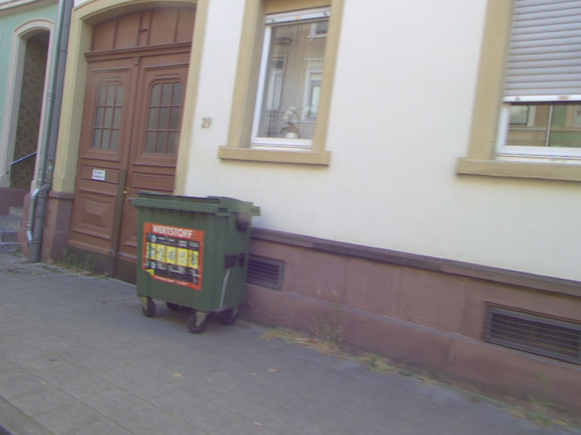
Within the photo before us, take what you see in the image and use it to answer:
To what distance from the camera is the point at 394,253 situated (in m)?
4.26

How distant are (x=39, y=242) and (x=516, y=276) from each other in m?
7.02

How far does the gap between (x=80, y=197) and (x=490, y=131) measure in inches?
250

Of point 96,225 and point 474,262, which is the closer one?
point 474,262

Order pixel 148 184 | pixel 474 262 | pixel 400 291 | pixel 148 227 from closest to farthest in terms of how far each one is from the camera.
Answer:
pixel 474 262 < pixel 400 291 < pixel 148 227 < pixel 148 184

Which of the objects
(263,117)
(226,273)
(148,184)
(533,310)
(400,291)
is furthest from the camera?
(148,184)

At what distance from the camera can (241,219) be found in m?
4.56

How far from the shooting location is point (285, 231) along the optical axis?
5.00 meters

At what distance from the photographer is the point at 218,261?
14.6 ft

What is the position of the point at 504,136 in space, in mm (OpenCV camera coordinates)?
(1958, -713, 4045)

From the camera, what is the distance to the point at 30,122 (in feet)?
29.5

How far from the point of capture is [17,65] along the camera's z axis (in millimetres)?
8658

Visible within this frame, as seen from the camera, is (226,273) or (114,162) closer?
(226,273)

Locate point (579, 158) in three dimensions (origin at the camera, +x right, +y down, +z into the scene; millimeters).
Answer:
(2426, -472, 3698)

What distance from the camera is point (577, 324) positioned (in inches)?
135

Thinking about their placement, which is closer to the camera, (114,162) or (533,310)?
(533,310)

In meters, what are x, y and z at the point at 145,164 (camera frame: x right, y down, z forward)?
(-2.12, -0.74, 6.60)

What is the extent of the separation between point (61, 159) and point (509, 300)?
6.91 m

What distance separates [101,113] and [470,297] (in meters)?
6.68

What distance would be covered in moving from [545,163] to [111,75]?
20.6 ft

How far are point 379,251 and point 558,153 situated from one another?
69.1 inches

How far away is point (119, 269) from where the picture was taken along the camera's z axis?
6763 mm

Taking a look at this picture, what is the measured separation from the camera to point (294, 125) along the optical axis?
18.3ft
